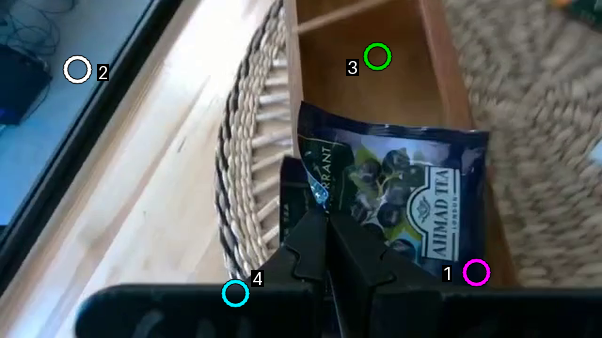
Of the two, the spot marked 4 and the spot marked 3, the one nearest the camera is the spot marked 4.
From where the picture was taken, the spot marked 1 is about 9.9 cm away.
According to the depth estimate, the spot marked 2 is 207.2 cm from the camera.
